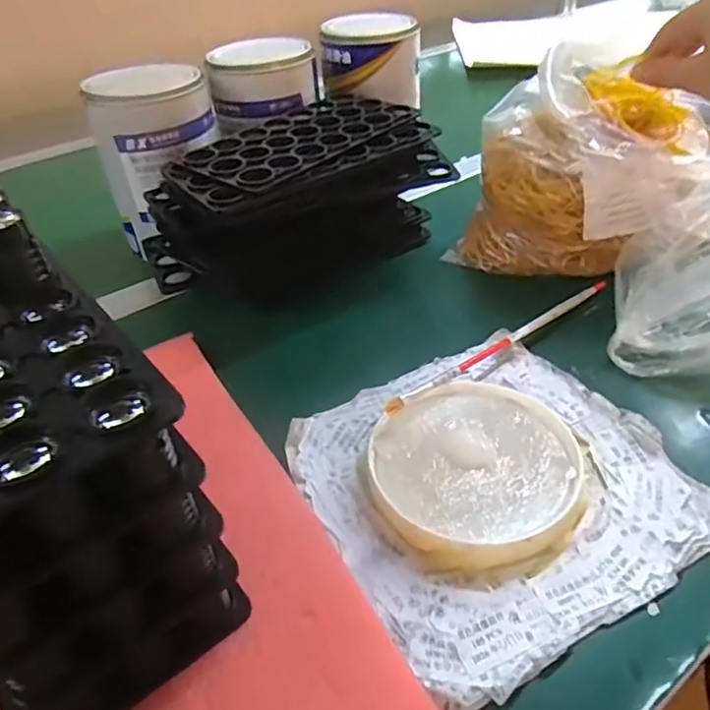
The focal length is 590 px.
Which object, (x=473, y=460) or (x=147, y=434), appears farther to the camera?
(x=473, y=460)

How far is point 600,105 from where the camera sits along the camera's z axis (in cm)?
43.3

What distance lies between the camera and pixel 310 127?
487 millimetres

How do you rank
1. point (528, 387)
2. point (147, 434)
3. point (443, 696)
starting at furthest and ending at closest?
point (528, 387), point (443, 696), point (147, 434)

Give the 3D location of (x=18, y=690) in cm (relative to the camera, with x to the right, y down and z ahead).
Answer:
(-12.8, 12.8, 22.5)

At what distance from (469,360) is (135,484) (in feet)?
0.900

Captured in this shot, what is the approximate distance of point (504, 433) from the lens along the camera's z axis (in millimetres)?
357

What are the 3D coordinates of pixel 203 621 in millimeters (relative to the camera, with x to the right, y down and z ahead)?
(-69, 121, 269)

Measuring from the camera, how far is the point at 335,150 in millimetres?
454

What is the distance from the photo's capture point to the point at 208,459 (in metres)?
0.339

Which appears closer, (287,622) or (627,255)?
(287,622)

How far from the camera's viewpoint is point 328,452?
370mm

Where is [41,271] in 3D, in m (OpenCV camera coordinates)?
(-0.139, -0.037, 0.264)

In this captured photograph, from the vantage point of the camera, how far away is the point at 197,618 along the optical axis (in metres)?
0.266

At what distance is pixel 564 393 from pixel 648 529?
10.7cm

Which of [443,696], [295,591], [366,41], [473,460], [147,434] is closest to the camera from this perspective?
[147,434]

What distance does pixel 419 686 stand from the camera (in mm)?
255

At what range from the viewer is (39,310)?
9.83 inches

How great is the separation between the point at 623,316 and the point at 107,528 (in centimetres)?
37.9

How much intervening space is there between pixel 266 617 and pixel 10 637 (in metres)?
0.112

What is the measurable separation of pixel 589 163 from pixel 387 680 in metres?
0.357

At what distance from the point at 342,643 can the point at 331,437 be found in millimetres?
137

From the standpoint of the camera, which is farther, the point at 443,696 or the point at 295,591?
the point at 295,591
